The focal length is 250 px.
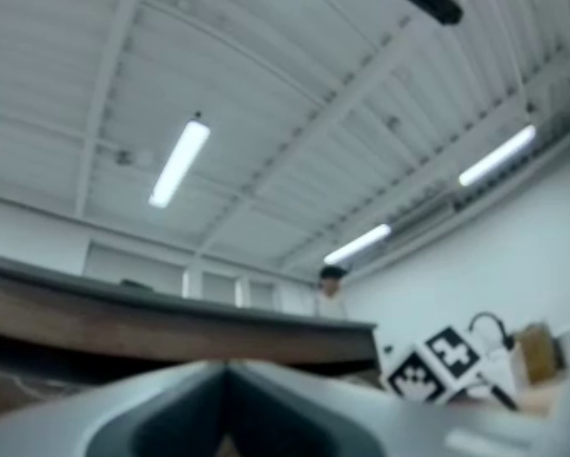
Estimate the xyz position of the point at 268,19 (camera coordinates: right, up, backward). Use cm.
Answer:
(-4.6, 158.1, -161.1)

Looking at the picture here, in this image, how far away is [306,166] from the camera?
298.0 cm

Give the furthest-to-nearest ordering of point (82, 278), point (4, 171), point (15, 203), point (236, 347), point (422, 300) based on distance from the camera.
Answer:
point (422, 300), point (15, 203), point (4, 171), point (236, 347), point (82, 278)

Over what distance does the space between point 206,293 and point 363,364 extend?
3.717m

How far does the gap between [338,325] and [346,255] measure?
4.612 meters

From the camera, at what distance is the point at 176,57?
1.667 meters

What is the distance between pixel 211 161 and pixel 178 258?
1.792m

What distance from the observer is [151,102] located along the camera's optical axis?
1913 mm

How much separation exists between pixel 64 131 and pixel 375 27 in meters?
3.014

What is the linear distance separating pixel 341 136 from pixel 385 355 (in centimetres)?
381.5

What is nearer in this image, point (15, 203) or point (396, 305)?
point (15, 203)

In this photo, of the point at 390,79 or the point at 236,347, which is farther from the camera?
the point at 390,79

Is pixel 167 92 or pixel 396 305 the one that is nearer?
pixel 167 92

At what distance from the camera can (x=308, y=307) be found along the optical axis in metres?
5.053

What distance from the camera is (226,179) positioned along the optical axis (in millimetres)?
2916

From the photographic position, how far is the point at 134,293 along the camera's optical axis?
7.72 inches

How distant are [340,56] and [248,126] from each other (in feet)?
3.459

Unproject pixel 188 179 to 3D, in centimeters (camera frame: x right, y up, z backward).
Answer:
(-112.8, 59.0, -278.6)

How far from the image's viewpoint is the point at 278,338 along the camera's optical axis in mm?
301

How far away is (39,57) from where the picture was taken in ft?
3.970

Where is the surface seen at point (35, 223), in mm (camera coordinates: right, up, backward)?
(-3165, 100, -2233)

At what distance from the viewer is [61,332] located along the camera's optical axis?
0.464 feet

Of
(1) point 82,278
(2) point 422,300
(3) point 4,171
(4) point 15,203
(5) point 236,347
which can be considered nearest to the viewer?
(1) point 82,278
